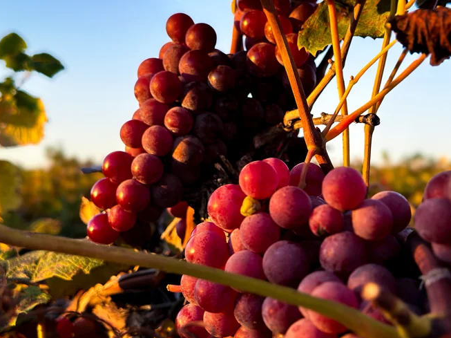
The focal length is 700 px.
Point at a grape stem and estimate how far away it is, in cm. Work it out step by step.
Position in the image: (373, 99)
Edge pixels: (326, 139), (426, 55)
Span in the image = sqrt((426 - 326)**2 + (139 - 55)**2) = 131 px
True span ~ 5.6 cm
Depth = focal length * true span / span in the image = 700 * 5.6 / 131 = 29.9 cm
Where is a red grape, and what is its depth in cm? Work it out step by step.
Position in the image: (226, 207)
Edge pixels: (225, 230), (228, 184)
Span in the image = sqrt((228 - 225)**2 + (230 - 184)**2) = 46 px
True span ~ 1.8 cm
Depth = focal length * true span / span in the image = 700 * 1.8 / 46 = 27.4 cm
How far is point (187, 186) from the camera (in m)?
0.38
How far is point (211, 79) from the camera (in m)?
0.37
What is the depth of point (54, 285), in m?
0.39
